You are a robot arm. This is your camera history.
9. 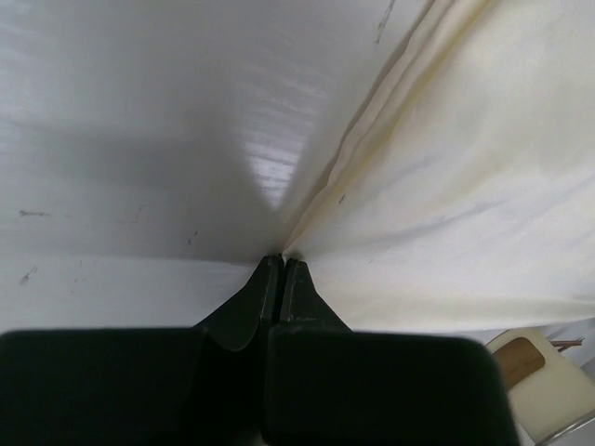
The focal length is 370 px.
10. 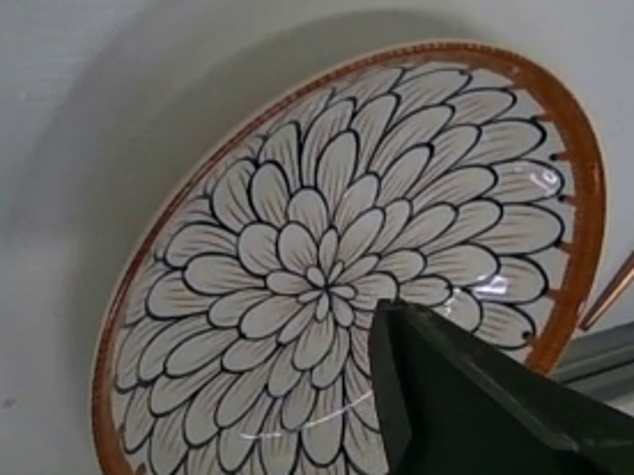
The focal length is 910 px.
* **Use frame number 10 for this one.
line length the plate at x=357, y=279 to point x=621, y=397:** 0.221 metres.
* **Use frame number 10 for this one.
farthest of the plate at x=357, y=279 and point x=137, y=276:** The plate at x=357, y=279.
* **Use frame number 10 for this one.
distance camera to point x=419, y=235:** 0.347 metres.
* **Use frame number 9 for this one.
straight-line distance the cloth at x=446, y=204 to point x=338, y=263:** 0.055 metres.
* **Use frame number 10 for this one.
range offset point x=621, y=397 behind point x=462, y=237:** 0.137 metres.
